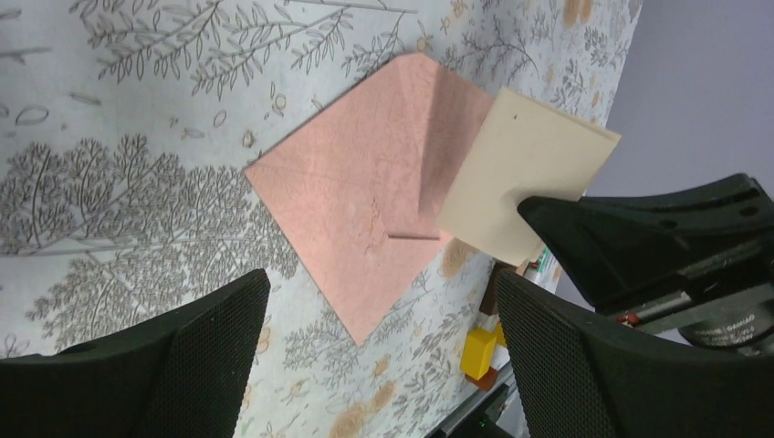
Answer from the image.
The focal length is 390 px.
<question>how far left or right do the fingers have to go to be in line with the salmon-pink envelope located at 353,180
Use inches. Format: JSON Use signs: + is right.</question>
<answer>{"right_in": -0.7}</answer>
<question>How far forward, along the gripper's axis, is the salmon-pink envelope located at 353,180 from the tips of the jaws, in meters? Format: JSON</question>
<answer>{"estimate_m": 0.087}</answer>
